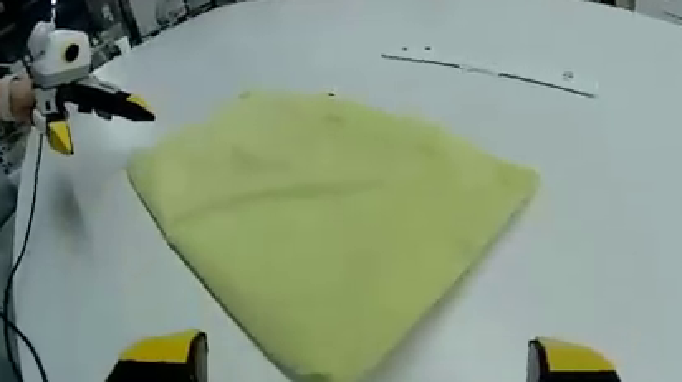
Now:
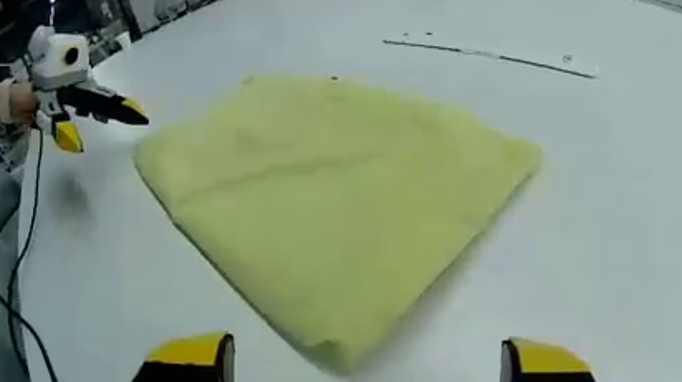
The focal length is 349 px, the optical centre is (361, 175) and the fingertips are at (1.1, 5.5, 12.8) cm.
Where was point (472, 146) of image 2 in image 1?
[469, 171]
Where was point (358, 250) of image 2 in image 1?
[351, 279]
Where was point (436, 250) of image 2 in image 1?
[430, 279]
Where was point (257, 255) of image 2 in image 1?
[251, 280]
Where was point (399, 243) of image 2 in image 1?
[393, 273]
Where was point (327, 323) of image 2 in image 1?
[320, 354]
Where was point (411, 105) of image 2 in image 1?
[408, 125]
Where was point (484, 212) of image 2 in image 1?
[478, 242]
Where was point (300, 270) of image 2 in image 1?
[294, 298]
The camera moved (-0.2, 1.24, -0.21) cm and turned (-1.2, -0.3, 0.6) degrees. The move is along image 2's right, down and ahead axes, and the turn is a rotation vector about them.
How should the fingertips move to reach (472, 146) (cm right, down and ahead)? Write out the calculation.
Match in image 1: (469, 171)
Lens distortion: small
With the camera's turn undone = (469, 171) rotated by (1.2, 0.3, -0.6) degrees = (471, 163)
Shift in y = 163 − 146 = 17 px
Pixels from centre = 163 − 175 = -12 px
Depth = (focal length × move down − pixels from centre × move ahead) ÷ shift = (349 × 1.24 − (-12) × (-0.21)) ÷ 17 = (432.76 − 2.52) ÷ 17 = 430.24 ÷ 17 = 25.3 cm
Right of the camera ≈ 8.4 cm
Down from the camera ≈ -2.2 cm
From the fingertips = (right, down, depth) − fingertips = (8.4, -2.2, 25.3) − (1.1, 5.5, 12.8) = (7.3, -7.7, 12.5) cm
Would closing now pinch that exact spot? no
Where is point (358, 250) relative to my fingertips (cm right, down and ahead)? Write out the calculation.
Match in image 1: (351, 279)
Lens distortion: too large to triangulate
Depth ≈ 19.6 cm
Right of the camera = (x − centre x) × depth ÷ focal length = (358 − 361) × 19.6 ÷ 349 = -0.2 cm
Down from the camera = (y − centre y) × depth ÷ focal length = (250 − 175) × 19.6 ÷ 349 = 4.2 cm
From the fingertips = (right, down, depth) − fingertips = (-0.2, 4.2, 19.6) − (1.1, 5.5, 12.8) = (-1.3, -1.3, 6.8) cm
Would closing now pinch that exact spot? no
